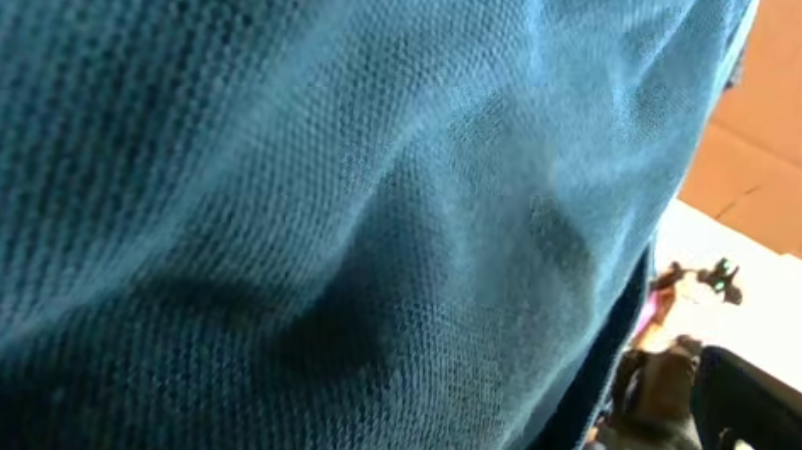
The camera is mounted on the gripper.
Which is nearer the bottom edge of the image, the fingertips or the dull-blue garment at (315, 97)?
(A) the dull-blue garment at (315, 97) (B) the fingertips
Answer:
B
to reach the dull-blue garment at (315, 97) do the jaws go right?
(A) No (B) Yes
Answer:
A
